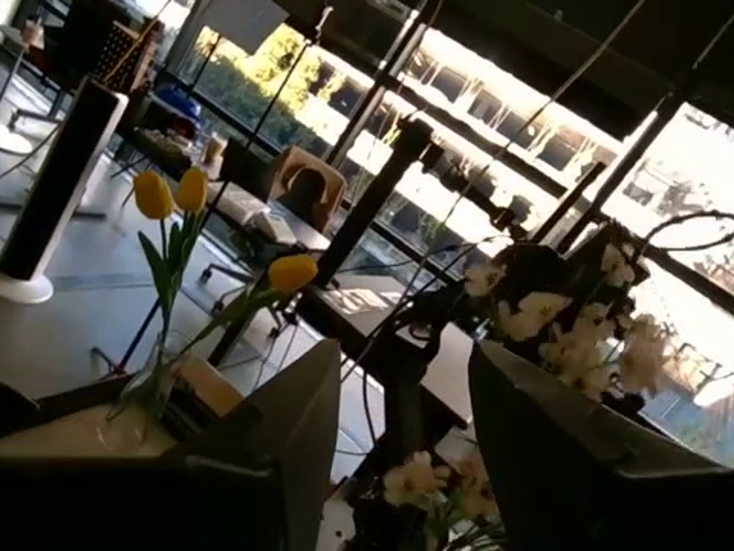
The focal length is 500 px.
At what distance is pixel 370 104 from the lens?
3.25 metres

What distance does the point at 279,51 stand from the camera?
10.798 ft

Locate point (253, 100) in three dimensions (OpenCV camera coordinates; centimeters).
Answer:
(-77.9, -119.5, 337.5)

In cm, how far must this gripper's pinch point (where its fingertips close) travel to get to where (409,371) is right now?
59.7

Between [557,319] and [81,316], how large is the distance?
214.6 centimetres

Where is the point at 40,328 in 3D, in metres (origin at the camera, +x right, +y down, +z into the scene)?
(-1.249, 0.202, 1.859)

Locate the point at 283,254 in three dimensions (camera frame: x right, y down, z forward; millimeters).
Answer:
(-326, -80, 1935)

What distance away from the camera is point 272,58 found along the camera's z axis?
3.31 m

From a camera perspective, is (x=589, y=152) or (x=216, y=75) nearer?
(x=589, y=152)

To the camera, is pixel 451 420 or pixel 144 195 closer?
pixel 144 195

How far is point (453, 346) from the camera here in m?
1.19

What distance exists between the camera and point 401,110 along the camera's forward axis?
319.7cm

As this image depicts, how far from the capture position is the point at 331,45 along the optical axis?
327.8 centimetres

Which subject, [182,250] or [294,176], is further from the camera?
[294,176]

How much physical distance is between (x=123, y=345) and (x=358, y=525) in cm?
183.8

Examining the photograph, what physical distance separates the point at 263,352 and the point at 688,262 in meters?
2.40

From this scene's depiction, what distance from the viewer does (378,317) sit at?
3.446 feet

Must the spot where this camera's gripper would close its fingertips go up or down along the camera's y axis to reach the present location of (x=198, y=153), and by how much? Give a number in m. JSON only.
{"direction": "up", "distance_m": 0.593}

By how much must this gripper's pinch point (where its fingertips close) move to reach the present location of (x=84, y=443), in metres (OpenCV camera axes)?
(-0.317, 0.163, 0.421)

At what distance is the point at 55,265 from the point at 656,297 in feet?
10.35

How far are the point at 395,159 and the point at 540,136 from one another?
7.838 ft

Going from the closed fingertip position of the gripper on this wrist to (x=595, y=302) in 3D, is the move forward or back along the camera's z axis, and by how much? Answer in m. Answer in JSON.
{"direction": "forward", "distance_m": 0.315}

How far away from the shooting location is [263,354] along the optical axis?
8.702ft

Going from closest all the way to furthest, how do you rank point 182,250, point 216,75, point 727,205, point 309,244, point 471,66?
point 182,250 → point 309,244 → point 727,205 → point 471,66 → point 216,75

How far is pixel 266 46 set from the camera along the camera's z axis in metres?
3.30

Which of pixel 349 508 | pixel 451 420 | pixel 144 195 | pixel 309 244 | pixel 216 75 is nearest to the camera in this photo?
pixel 144 195

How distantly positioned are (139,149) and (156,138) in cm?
11.5
